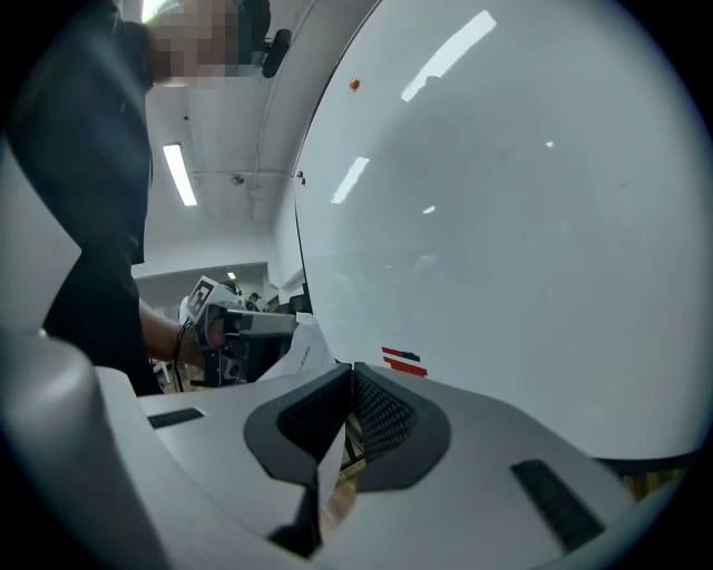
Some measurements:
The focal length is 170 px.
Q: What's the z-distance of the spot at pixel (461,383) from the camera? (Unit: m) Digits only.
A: 0.18
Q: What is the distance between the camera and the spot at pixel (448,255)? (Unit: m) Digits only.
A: 0.19
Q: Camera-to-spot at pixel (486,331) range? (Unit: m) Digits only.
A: 0.16
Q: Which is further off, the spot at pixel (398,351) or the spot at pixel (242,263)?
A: spot at pixel (242,263)
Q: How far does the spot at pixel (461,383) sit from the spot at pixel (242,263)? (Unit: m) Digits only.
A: 4.07
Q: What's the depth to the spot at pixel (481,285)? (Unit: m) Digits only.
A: 0.16
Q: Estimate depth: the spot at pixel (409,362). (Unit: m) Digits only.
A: 0.27
